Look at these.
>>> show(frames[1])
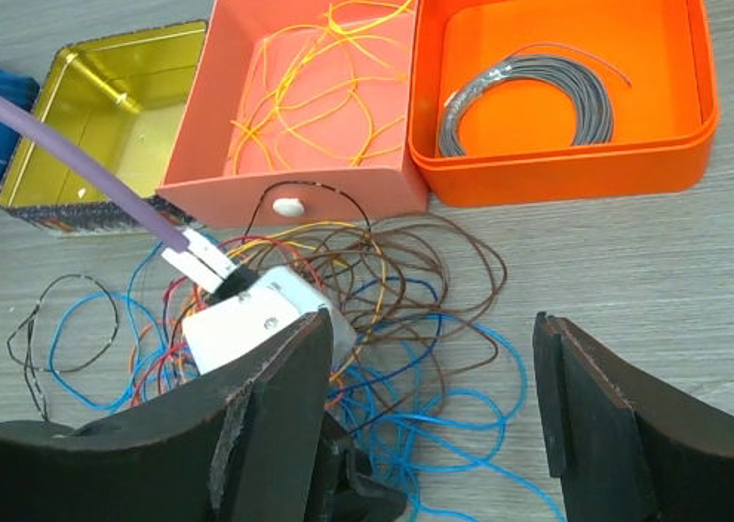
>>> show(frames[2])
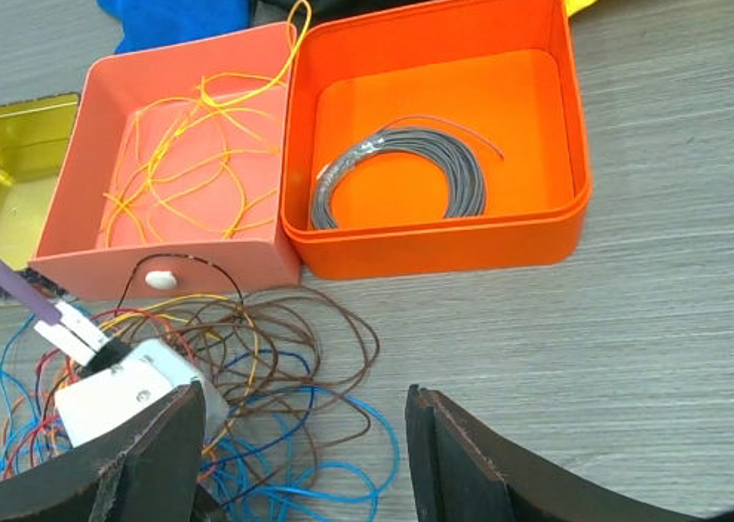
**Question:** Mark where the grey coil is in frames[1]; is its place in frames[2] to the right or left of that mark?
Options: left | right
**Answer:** left

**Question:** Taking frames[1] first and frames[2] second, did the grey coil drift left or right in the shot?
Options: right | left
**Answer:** left

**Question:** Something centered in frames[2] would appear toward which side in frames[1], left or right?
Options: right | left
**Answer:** right

